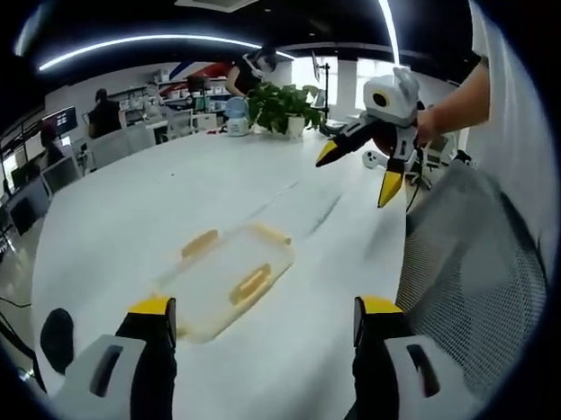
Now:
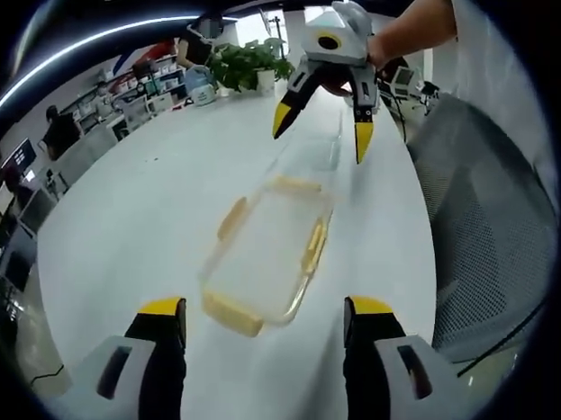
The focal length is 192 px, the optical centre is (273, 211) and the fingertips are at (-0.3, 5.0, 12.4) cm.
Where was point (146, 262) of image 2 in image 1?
[126, 256]
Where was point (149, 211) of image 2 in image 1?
[148, 217]
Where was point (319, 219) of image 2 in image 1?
[264, 267]
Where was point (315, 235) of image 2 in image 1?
[253, 278]
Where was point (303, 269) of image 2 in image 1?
[232, 303]
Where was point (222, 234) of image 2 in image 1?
[187, 253]
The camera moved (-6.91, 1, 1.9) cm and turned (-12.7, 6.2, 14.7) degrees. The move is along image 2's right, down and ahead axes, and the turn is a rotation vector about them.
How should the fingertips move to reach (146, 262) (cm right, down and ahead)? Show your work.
In image 1: (126, 256)
Lens distortion: too large to triangulate
Estimated depth: about 21.4 cm
Right of the camera: about -17.4 cm
Down from the camera: about 7.0 cm
Offset = (right, down, depth) - fingertips = (-17.4, 7.0, 21.4) - (-0.3, 5.0, 12.4) = (-17.1, 2.0, 9.0) cm
Would closing now pinch that exact spot? no
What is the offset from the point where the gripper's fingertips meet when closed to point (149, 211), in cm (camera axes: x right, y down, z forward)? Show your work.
In image 1: (148, 217)
Lens distortion: too large to triangulate
Estimated depth: about 28.3 cm
Right of the camera: about -21.4 cm
Down from the camera: about 0.1 cm
Offset = (right, down, depth) - fingertips = (-21.4, 0.1, 28.3) - (-0.3, 5.0, 12.4) = (-21.1, -4.9, 15.9) cm
Would closing now pinch that exact spot? no
